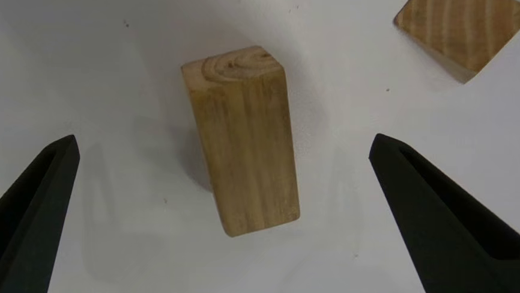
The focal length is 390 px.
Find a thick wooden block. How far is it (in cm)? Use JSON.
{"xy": [235, 81], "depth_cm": 11.2}
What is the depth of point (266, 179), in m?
0.131
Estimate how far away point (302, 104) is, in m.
0.154
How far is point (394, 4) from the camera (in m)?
0.140
